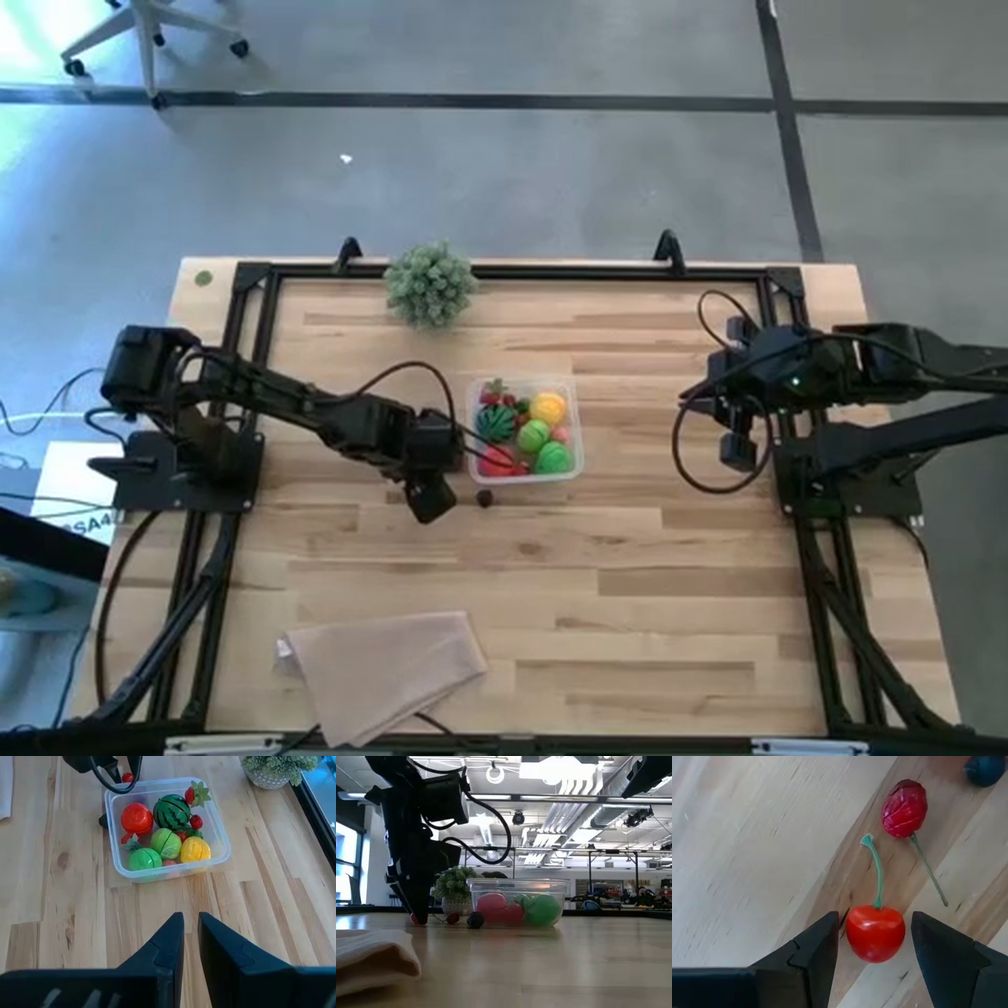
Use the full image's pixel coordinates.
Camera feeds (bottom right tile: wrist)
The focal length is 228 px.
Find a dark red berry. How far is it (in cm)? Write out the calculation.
Position in the image: (905, 807)
Opposite edges: (892, 835), (918, 783)
Size in the image = sqrt((918 - 892)^2 + (835 - 783)^2) = 58 px
True size: about 2.2 cm
Depth = focal length * true size / size in the image = 228 * 2.2 / 58 = 8.6 cm
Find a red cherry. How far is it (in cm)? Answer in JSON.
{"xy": [875, 933], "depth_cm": 9.8}
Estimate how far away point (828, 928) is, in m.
0.084
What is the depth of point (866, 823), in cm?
10.4
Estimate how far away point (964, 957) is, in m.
0.065
